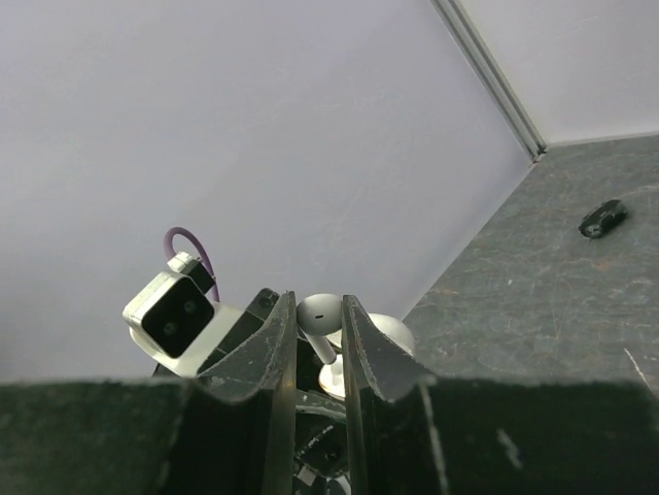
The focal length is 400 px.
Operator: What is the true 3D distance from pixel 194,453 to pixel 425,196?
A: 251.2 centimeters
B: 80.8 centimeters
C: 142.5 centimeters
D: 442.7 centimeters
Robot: B
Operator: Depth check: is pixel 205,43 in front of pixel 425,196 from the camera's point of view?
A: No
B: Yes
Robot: B
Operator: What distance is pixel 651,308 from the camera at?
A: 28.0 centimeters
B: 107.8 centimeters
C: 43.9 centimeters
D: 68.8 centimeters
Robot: C
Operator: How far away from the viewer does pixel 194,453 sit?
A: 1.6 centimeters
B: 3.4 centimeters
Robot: B
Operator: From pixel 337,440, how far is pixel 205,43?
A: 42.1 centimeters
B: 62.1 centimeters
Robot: B
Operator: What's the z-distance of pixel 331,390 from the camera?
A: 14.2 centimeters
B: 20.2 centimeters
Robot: B
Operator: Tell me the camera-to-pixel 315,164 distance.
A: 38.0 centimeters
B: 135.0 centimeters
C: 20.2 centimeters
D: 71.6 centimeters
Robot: D
